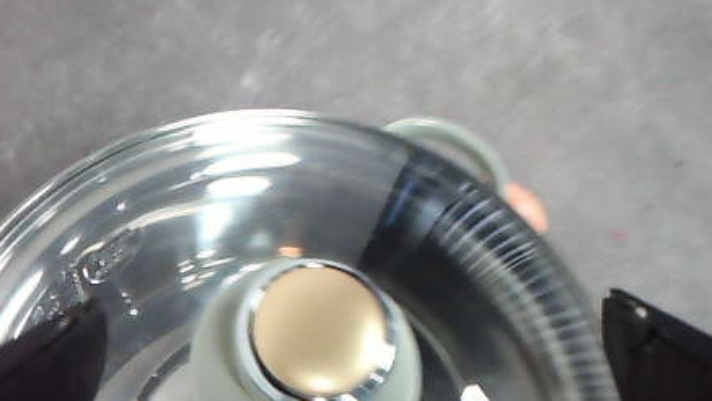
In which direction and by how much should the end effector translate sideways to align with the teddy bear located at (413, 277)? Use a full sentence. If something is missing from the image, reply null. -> null
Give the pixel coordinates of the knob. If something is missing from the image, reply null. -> (320, 339)
